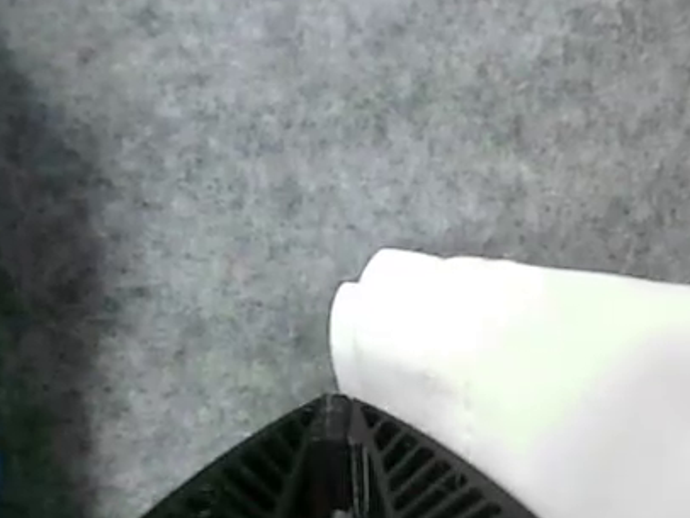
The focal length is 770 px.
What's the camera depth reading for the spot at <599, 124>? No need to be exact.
123 millimetres
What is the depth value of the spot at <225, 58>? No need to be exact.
124 millimetres
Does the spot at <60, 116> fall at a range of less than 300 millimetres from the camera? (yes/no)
yes
